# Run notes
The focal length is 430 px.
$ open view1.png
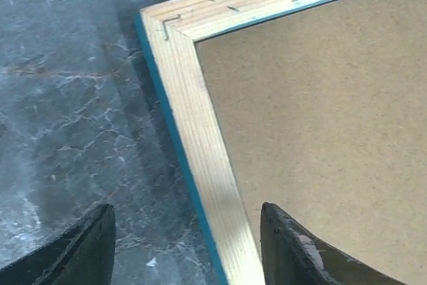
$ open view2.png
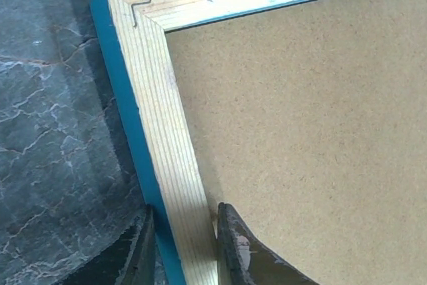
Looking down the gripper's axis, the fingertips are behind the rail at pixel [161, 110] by 1.7 centimeters.
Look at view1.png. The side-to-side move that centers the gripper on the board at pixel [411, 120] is 9.4 centimeters to the right.
